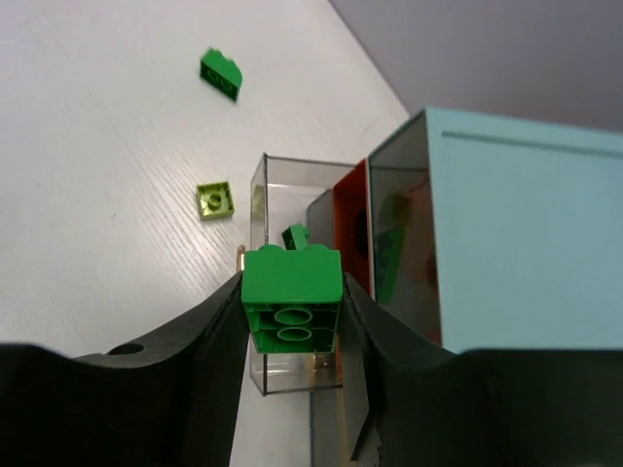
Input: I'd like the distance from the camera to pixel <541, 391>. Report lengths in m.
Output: The camera is 0.032 m from pixel <541, 391>.
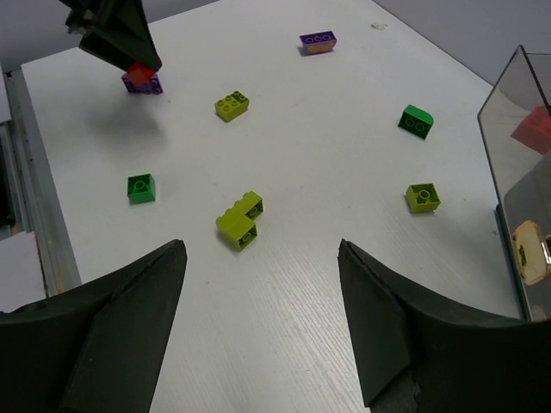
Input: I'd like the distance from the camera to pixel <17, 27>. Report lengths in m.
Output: The camera is 0.625 m from pixel <17, 27>.
